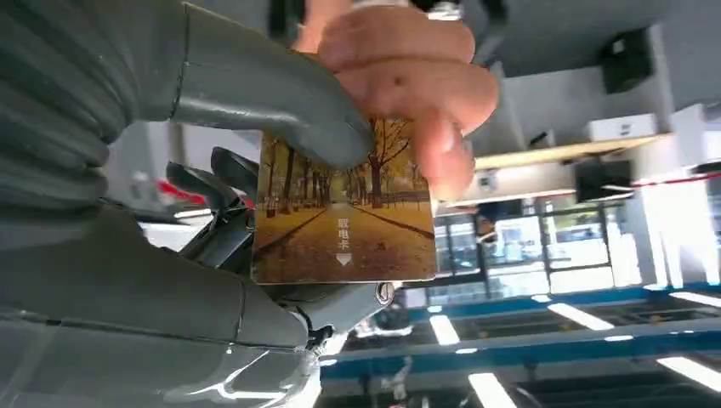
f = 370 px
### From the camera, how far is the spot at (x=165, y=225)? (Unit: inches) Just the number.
50.3

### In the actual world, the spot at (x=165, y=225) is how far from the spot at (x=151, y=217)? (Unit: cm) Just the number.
5.3

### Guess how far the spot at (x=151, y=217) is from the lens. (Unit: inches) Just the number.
49.9

